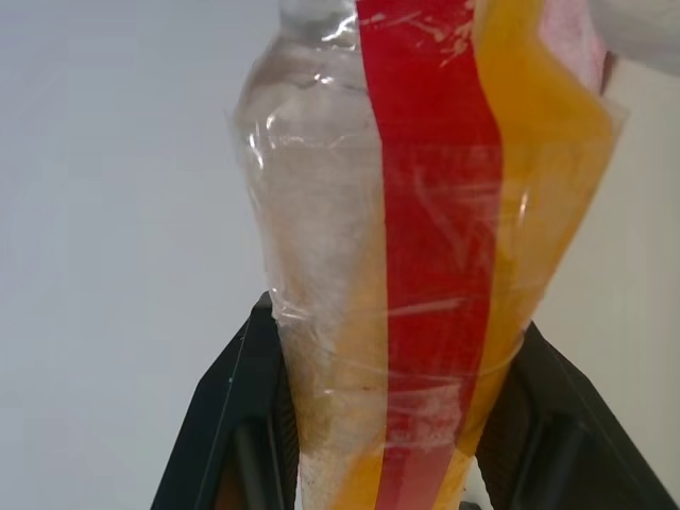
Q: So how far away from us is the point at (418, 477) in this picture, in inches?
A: 2.8 in
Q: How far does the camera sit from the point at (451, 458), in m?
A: 0.070 m
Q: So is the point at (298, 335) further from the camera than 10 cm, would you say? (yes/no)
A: No
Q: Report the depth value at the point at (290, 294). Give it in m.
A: 0.065 m
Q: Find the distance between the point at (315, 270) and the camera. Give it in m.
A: 0.061 m
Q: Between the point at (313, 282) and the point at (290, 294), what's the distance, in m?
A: 0.005 m
